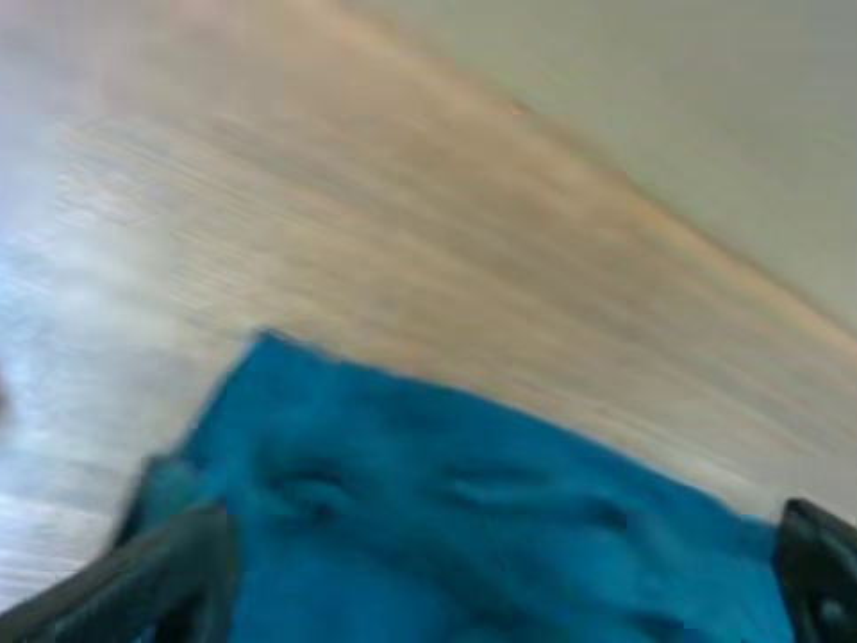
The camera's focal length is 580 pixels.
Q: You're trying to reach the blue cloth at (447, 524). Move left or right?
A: Left
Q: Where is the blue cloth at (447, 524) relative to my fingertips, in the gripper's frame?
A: Left by 2.8 centimeters, down by 11.0 centimeters, forward by 11.0 centimeters
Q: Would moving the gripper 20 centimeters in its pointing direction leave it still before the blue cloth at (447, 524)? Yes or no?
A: No
